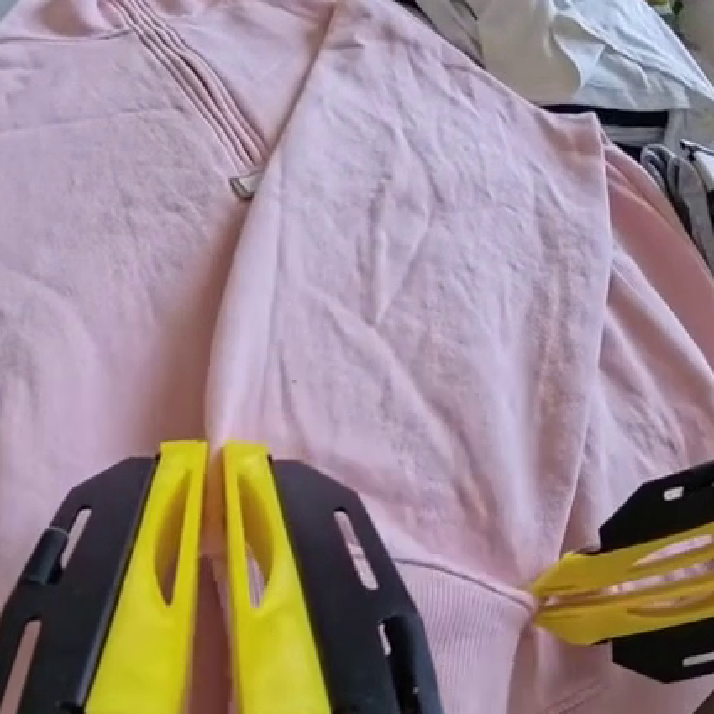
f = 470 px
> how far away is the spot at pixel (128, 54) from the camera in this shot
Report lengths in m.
0.367
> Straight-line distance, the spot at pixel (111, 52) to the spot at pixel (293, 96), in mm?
191
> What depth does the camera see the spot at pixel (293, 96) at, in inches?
14.1
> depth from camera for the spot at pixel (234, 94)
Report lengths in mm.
352
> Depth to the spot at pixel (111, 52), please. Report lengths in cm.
36.5
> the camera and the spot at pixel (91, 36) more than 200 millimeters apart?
yes
